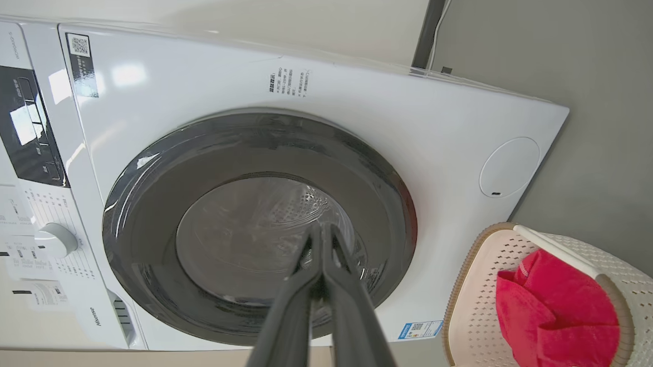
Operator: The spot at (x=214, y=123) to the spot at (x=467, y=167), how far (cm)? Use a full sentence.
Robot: Measured point to point, the spot at (x=214, y=123) and the spot at (x=467, y=167) are 41.4 cm apart.
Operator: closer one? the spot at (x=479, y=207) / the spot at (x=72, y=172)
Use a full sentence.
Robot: Between the spot at (x=479, y=207) and the spot at (x=72, y=172), the one that comes first in depth is the spot at (x=72, y=172).
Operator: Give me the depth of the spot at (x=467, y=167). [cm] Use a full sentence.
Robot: The spot at (x=467, y=167) lies at roughly 48.8 cm from the camera.
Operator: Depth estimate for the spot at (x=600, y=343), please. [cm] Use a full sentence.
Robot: The range from the camera to the spot at (x=600, y=343) is 32.2 cm.
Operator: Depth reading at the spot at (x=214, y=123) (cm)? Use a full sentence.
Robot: From the lens, the spot at (x=214, y=123) is about 34.8 cm away.
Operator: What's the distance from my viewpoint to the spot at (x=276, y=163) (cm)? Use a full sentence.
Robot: The camera's distance to the spot at (x=276, y=163) comes out to 38.9 cm.
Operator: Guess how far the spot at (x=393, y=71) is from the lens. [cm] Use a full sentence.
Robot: Looking through the camera, the spot at (x=393, y=71) is about 40.3 cm away.
